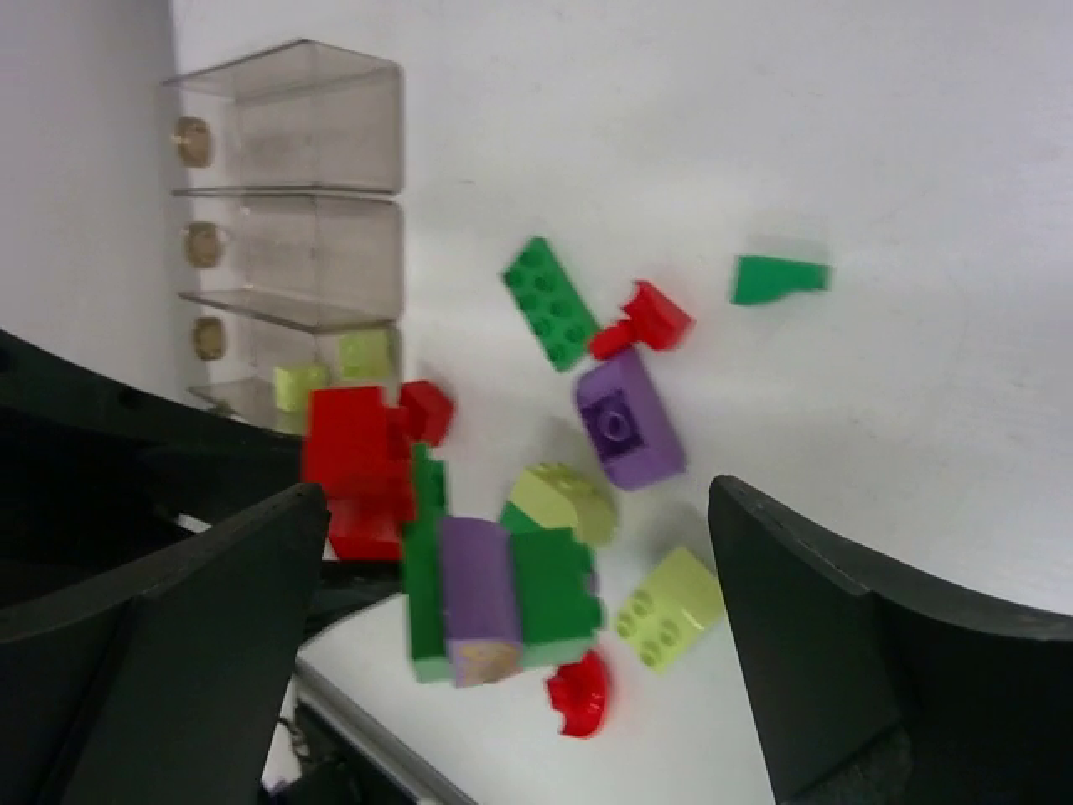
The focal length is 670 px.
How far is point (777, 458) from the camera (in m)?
0.276
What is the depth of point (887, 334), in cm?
24.0
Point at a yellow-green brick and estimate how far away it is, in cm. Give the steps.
Pixel: (676, 602)
Edges: (631, 645), (708, 572)
Apparent span = √((708 - 631)² + (645 - 572)²) = 106 px
Physical span ≈ 4.7 cm
Distance = focal length × physical span / apparent span = 670 × 4.7 / 106 = 29.7 cm
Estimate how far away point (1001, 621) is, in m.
0.067
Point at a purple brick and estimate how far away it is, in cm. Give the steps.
Pixel: (627, 423)
Edges: (599, 364), (654, 482)
Apparent span = √((654 - 599)² + (482 - 364)²) = 130 px
Physical span ≈ 6.0 cm
Distance = focal length × physical span / apparent span = 670 × 6.0 / 130 = 30.9 cm
